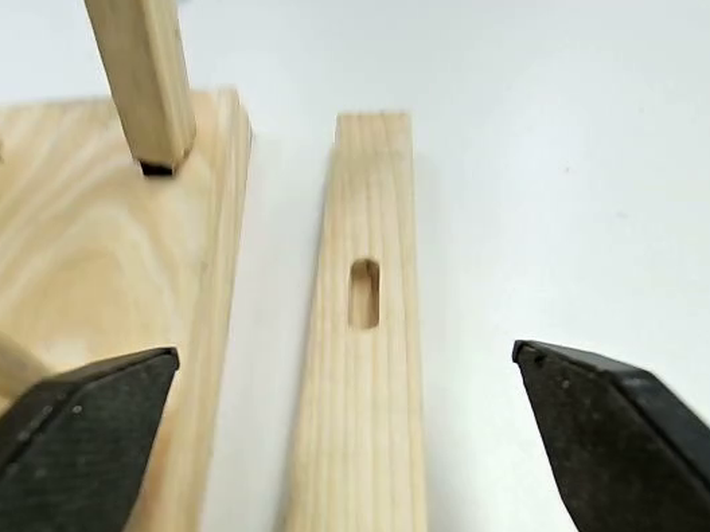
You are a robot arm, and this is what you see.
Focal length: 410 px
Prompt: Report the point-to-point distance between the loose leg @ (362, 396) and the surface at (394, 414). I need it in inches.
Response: 0.4

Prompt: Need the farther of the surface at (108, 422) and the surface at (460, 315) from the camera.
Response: surface at (460, 315)

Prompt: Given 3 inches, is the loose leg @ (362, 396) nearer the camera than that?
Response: No.

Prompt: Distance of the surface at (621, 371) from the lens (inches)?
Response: 2.6

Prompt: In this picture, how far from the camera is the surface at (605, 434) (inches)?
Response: 2.5

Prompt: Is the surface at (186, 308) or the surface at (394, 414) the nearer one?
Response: surface at (394, 414)

